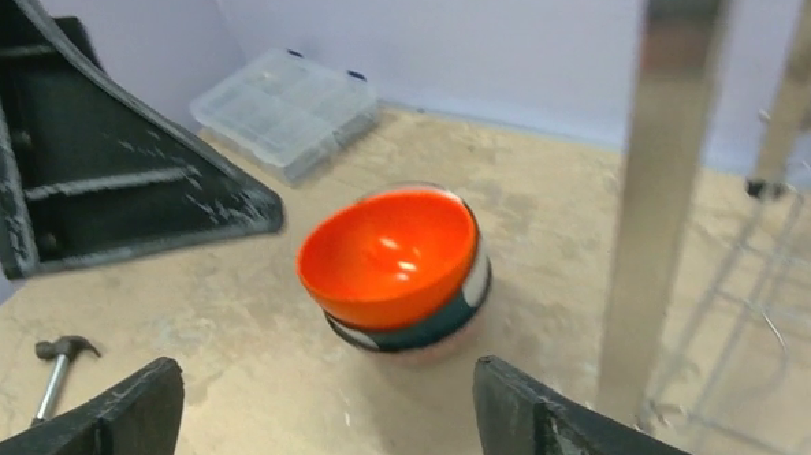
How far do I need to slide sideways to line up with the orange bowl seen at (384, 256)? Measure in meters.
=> 0.04 meters right.
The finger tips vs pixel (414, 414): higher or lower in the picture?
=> Higher.
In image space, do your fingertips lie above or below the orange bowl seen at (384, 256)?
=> Below.
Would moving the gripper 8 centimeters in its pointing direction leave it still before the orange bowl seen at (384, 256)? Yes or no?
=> Yes.
